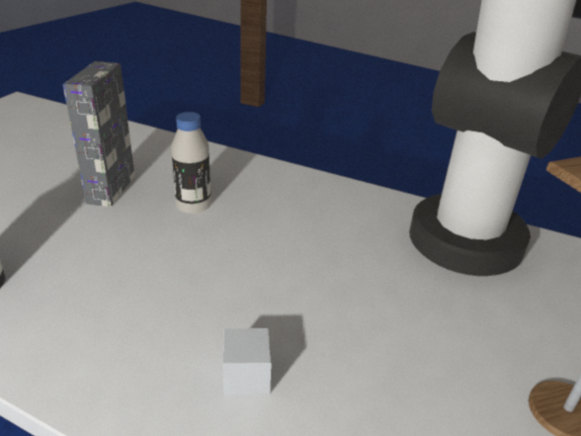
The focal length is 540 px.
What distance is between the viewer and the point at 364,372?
0.520m

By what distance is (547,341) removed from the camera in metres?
0.568

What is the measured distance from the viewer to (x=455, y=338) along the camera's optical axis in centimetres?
56.3

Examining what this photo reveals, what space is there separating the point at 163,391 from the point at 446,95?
1.349ft

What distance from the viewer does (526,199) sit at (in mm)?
2068

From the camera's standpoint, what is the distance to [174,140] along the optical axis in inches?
26.93

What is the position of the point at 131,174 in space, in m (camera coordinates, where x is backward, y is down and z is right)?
(-0.789, -0.065, -0.236)

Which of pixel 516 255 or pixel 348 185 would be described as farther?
pixel 348 185

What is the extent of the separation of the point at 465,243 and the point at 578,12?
0.280 meters

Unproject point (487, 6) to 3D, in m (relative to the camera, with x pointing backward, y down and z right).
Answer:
(-0.520, -0.199, 0.184)

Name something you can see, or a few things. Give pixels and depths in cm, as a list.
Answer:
- box [100,131]: 67.0 cm

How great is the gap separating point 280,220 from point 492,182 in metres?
0.265

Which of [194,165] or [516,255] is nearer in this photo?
[516,255]

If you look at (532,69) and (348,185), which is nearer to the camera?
(532,69)

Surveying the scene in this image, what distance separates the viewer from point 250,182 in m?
0.803

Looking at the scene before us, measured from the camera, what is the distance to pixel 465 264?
63.8cm

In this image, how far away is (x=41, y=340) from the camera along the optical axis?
527 millimetres

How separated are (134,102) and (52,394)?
239.7cm
